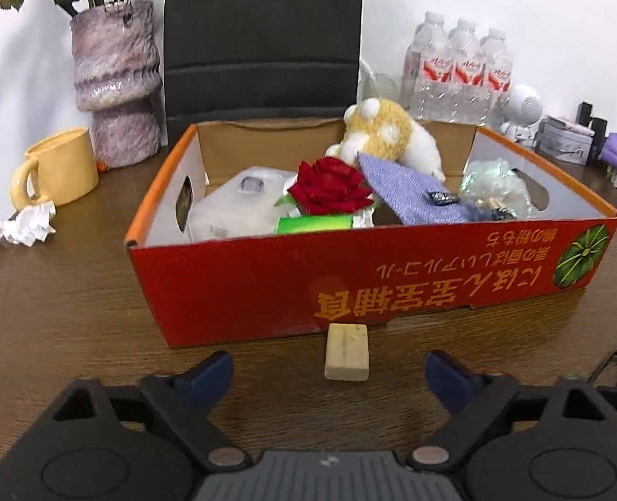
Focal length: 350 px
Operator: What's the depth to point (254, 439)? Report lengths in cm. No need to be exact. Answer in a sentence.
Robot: The camera sees point (254, 439) at a depth of 14 cm.
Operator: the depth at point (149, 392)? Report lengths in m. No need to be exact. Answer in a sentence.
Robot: In camera coordinates, point (149, 392) has a depth of 0.08 m.
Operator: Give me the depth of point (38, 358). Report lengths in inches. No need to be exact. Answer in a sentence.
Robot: The depth of point (38, 358) is 7 in.
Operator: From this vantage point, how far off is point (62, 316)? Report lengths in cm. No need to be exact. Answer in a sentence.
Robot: Point (62, 316) is at a depth of 21 cm.
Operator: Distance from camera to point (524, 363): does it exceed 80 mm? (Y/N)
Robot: Y
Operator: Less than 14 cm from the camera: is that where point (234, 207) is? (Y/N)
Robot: N
